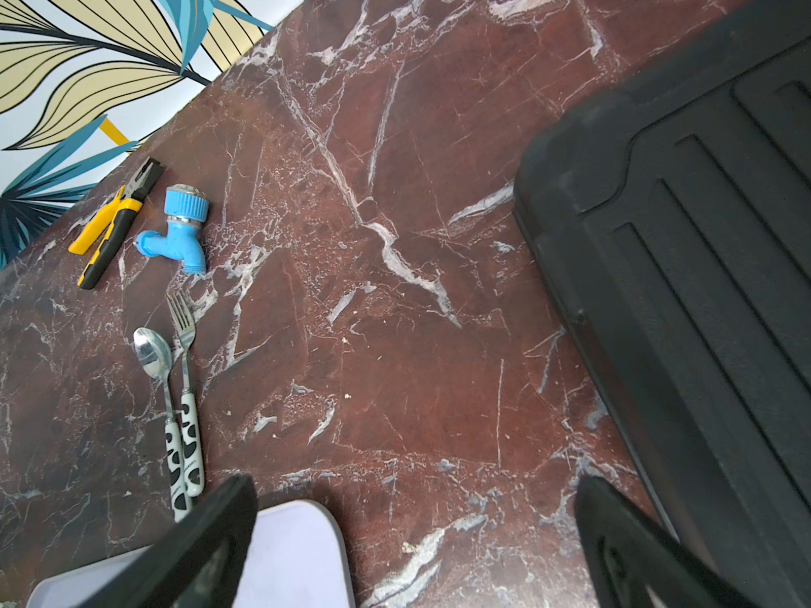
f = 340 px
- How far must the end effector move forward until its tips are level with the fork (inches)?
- about 9.7 inches
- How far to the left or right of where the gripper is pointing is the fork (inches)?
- 9.5 inches left
